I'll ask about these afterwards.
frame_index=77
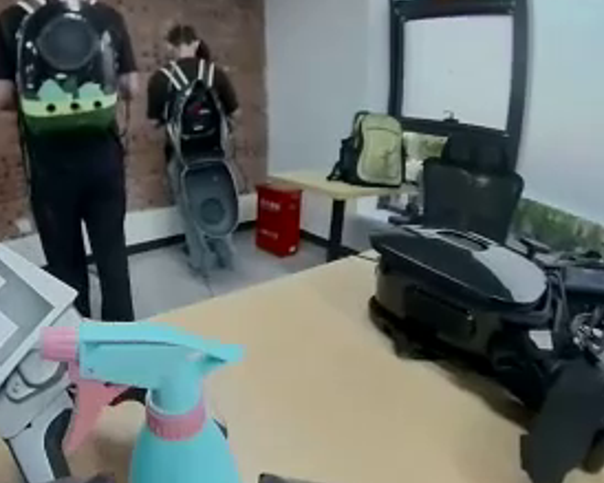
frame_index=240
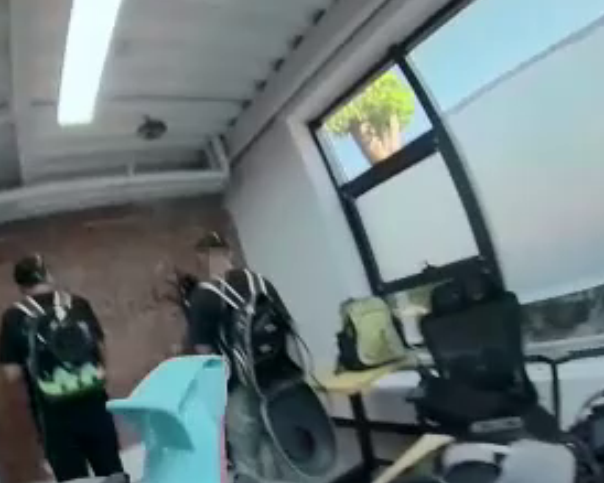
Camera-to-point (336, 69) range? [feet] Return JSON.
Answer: {"estimate_ft": 7.8}
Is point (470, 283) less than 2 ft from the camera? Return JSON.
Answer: {"estimate": false}
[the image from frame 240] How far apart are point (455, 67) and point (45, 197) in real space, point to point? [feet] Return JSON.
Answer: {"estimate_ft": 9.6}
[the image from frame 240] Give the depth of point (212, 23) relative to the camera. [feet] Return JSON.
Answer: {"estimate_ft": 6.2}
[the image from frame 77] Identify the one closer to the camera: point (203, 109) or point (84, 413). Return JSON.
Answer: {"estimate": "point (84, 413)"}
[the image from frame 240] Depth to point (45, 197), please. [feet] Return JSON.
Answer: {"estimate_ft": 6.5}
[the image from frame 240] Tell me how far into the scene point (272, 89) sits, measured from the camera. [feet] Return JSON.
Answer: {"estimate_ft": 8.7}
